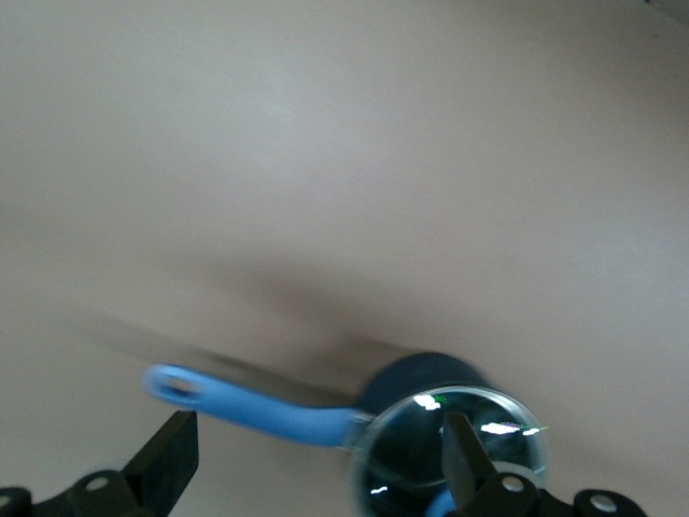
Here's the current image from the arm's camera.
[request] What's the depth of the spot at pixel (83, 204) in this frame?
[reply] 374mm
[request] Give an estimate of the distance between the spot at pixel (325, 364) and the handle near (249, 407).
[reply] 108mm
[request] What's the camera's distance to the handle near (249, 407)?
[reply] 331mm
